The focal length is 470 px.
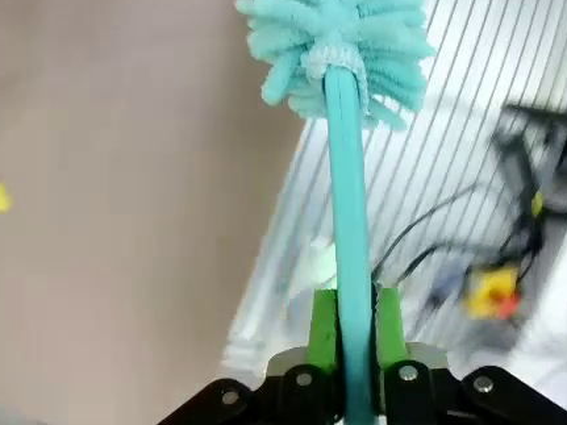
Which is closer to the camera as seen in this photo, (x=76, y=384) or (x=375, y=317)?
(x=375, y=317)

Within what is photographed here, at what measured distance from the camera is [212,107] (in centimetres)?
50.1

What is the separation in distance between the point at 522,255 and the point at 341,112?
2.525 ft

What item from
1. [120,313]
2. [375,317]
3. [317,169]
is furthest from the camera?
[317,169]

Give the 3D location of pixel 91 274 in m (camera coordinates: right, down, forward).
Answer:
(-0.226, 0.073, 0.527)

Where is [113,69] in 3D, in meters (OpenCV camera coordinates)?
(-0.183, -0.149, 0.470)

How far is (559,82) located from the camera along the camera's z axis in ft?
2.39

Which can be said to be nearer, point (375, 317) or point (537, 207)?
point (375, 317)

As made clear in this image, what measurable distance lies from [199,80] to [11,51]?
8.54 inches

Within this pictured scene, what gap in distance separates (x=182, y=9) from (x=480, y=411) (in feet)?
1.56

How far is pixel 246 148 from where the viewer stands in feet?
1.71

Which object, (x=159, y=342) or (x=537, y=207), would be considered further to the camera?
(x=537, y=207)

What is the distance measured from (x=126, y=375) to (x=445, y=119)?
0.60 metres

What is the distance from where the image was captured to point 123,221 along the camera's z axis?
51.8 centimetres

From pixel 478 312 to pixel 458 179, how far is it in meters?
0.24

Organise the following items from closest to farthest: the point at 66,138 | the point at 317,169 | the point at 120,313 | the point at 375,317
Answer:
the point at 375,317 < the point at 66,138 < the point at 120,313 < the point at 317,169

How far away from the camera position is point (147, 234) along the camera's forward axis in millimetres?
528

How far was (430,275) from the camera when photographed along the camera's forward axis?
76.7 centimetres

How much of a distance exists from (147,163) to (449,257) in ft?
1.69

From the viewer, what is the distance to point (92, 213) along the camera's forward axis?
50.9 centimetres

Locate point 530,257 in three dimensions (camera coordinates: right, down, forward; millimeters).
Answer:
(442, 84, 773)

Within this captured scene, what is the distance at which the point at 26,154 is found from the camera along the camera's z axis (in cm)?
47.6

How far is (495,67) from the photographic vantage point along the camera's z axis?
0.70m
